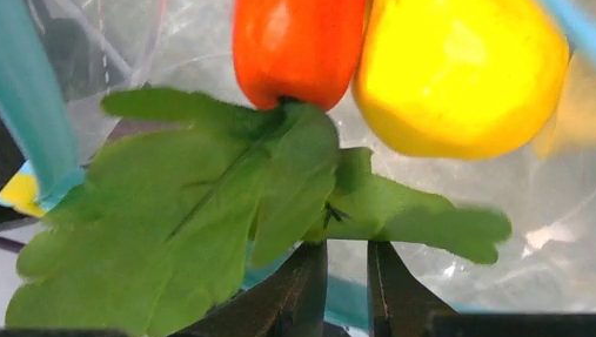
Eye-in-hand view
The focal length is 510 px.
point (566, 188) range from camera - 9.4 inches
point (192, 78) depth value - 13.8 inches
measured depth of point (247, 27) - 5.8 inches
distance from point (80, 242) to point (247, 27) - 2.8 inches
estimated depth of point (441, 73) - 6.0 inches
closer to camera (point (588, 248) vs point (80, 242)) - Point (80, 242)
point (407, 199) z-depth - 5.4 inches
dist point (407, 199) to point (192, 78) - 9.7 inches
